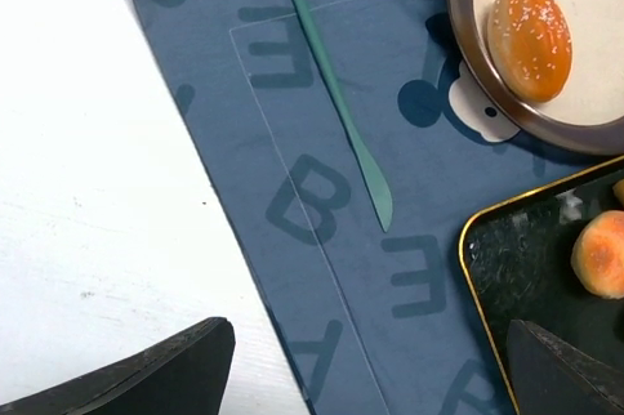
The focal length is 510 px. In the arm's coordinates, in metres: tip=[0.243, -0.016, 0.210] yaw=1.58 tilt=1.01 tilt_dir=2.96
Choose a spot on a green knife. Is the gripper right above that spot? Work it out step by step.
Green knife: at (344, 115)
Going straight down, the gripper lands at: (292, 326)
Gap right in the image ≈ 0.032 m
Gap up in the image ≈ 0.147 m
Image right, in the arm's axes = (cos(yaw), sin(yaw)) = (cos(1.58), sin(1.58)) = (-0.009, 1.000)
Image up, in the arm's axes = (-sin(yaw), cos(yaw)) = (-1.000, -0.009)
Move = gap right × image right + gap up × image up = 0.032 × (-0.009, 1.000) + 0.147 × (-1.000, -0.009) = (-0.147, 0.031) m
Goal = tip + move = (0.243, -0.016) + (-0.147, 0.031) = (0.096, 0.015) m
Distance to move = √((-0.147)² + 0.031²) = 0.150 m
Lined up (within 0.02 m)? 0.150 ≥ 0.02, so no
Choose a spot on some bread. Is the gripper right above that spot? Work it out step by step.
Bread: at (529, 40)
Going straight down, the gripper lands at: (292, 326)
Gap right in the image ≈ 0.150 m
Gap up in the image ≈ 0.197 m
Image right, in the arm's axes = (cos(yaw), sin(yaw)) = (cos(1.58), sin(1.58)) = (-0.009, 1.000)
Image up, in the arm's axes = (-sin(yaw), cos(yaw)) = (-1.000, -0.009)
Move = gap right × image right + gap up × image up = 0.150 × (-0.009, 1.000) + 0.197 × (-1.000, -0.009) = (-0.198, 0.148) m
Goal = tip + move = (0.243, -0.016) + (-0.198, 0.148) = (0.045, 0.132) m
Distance to move = √((-0.198)² + 0.148²) = 0.247 m
Lined up (within 0.02 m)? 0.247 ≥ 0.02, so no
